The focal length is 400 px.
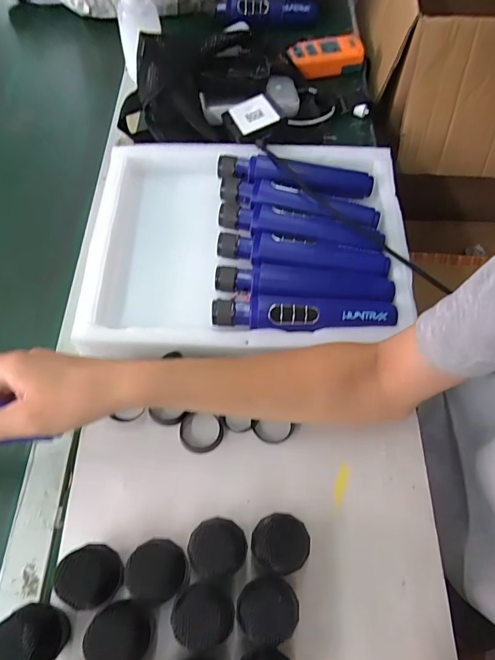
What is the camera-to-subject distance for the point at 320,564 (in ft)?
1.129

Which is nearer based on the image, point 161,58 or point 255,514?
point 255,514

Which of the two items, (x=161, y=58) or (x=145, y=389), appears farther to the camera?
(x=161, y=58)

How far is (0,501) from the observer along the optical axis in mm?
451

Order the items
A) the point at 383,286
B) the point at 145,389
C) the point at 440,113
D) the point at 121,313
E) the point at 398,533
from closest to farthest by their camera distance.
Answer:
1. the point at 145,389
2. the point at 398,533
3. the point at 383,286
4. the point at 121,313
5. the point at 440,113

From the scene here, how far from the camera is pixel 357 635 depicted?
0.301 m

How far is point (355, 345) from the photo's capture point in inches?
14.28

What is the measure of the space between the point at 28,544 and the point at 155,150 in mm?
468

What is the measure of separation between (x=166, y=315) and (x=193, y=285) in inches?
2.04

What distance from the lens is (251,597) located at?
27.8cm

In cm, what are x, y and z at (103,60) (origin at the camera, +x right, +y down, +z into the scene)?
(-26.8, -49.7, 84.3)

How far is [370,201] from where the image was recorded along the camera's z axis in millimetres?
512

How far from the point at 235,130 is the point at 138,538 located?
0.511 meters

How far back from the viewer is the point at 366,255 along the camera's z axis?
458 millimetres

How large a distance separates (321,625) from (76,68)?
3.292 feet

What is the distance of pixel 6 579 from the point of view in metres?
0.329

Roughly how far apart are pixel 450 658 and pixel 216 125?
0.676 metres

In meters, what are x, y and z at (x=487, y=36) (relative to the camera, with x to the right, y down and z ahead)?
(0.330, -0.394, 0.598)

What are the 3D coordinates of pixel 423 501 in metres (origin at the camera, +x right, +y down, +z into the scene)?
(0.168, 0.165, 0.360)

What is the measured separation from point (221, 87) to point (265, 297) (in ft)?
1.241

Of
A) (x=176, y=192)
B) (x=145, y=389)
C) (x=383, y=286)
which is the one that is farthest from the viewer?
(x=176, y=192)

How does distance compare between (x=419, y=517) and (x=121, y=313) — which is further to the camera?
(x=121, y=313)

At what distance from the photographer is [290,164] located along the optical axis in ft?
1.720
